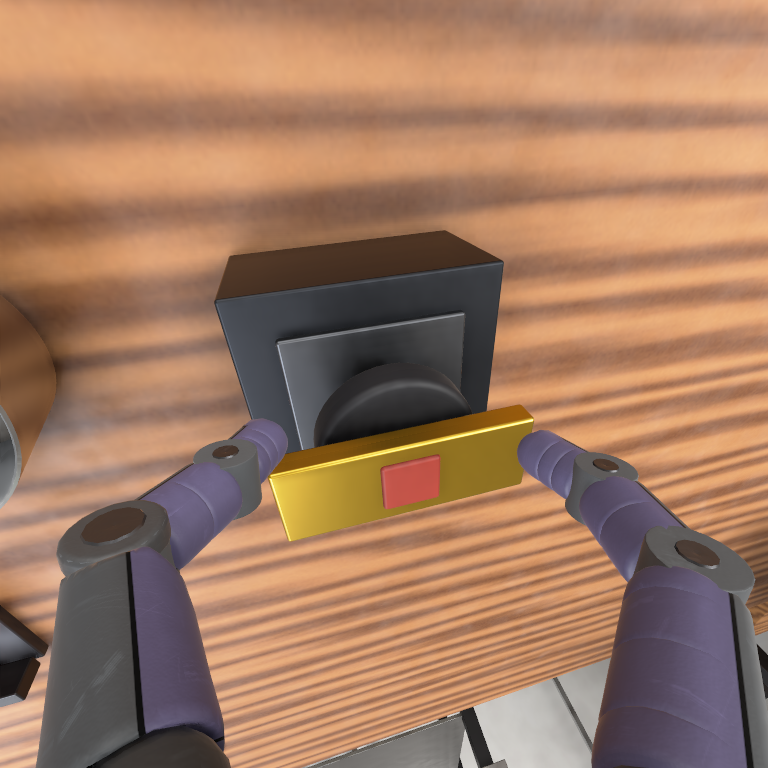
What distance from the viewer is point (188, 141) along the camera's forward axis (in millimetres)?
225

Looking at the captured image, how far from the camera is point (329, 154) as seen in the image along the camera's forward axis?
0.246m

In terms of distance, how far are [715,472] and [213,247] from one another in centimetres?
76.1

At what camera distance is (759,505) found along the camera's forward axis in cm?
71.2

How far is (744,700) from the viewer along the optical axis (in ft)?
0.170

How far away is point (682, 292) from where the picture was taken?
1.261ft

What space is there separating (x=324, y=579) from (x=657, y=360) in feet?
1.573

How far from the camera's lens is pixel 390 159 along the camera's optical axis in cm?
25.7

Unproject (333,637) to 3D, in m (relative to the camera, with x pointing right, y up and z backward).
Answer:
(-0.077, -0.384, -0.579)

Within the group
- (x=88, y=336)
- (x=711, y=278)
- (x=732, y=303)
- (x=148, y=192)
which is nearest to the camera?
(x=148, y=192)

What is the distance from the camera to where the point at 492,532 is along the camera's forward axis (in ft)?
1.750

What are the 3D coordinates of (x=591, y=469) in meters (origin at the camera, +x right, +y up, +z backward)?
(0.058, -0.024, -0.107)

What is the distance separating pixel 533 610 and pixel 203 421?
2.287 feet

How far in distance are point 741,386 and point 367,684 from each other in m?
0.767

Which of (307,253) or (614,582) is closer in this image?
(307,253)

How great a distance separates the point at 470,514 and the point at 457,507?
0.029 meters

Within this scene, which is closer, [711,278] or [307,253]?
[307,253]

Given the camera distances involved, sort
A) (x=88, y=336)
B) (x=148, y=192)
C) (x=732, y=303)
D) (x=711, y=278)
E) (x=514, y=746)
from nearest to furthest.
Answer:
(x=148, y=192), (x=88, y=336), (x=711, y=278), (x=732, y=303), (x=514, y=746)

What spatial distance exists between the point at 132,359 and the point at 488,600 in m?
0.637

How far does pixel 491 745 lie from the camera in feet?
9.494

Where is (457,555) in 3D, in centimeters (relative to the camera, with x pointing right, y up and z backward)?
(10.4, -24.4, -54.3)

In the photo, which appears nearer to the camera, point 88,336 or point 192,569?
point 88,336

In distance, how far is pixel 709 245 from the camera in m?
0.361
